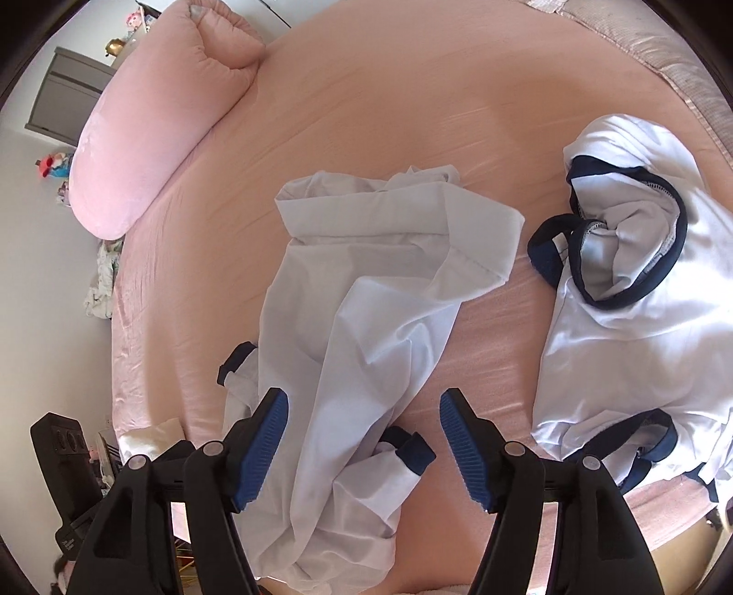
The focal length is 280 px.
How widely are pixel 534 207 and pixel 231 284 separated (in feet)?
1.11

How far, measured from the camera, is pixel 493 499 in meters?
0.06

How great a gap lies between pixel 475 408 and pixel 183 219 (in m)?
0.62

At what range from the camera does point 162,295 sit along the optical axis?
1.515 ft

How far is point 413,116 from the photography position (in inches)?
9.24

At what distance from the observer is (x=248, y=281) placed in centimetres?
30.8

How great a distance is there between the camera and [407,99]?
0.24m

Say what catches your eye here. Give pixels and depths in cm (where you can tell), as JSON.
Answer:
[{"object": "long pink pillow", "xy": [160, 114]}, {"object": "navy cuff", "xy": [412, 451], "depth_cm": 15.6}]

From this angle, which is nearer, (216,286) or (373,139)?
(373,139)

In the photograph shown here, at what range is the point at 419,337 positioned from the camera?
0.17 metres

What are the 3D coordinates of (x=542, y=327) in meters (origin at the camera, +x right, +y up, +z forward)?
(0.113, -0.007, 0.155)

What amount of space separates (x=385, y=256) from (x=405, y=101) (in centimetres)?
21.3

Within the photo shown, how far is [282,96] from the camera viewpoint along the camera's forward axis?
1.271 feet

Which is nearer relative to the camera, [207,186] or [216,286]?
[216,286]

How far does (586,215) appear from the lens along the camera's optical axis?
13.0 cm

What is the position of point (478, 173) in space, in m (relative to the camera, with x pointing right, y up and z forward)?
(0.090, 0.116, 0.193)

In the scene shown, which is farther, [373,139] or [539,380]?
[373,139]

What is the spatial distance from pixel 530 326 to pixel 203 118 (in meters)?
0.83
